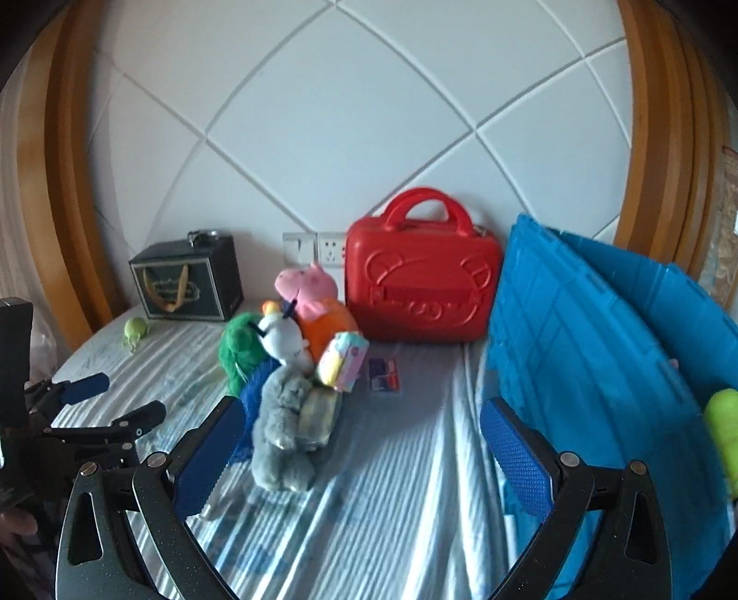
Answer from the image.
The distance from point column 409, row 491 to the grey plush @ column 281, row 429 is 18.9 centimeters.
Measured in 3D, the distance from the small card pack @ column 385, row 374 to the blue crate @ column 576, row 350 is 32.4 centimeters.
Comparing the small card pack @ column 385, row 374 with the grey plush @ column 281, row 429, the nearer to the camera is the grey plush.
Measured from the camera, the blue crate @ column 576, row 350 is 17.8 centimeters away.
From the camera's viewpoint, the closer of point column 227, row 492 and point column 323, row 310 is point column 227, row 492.
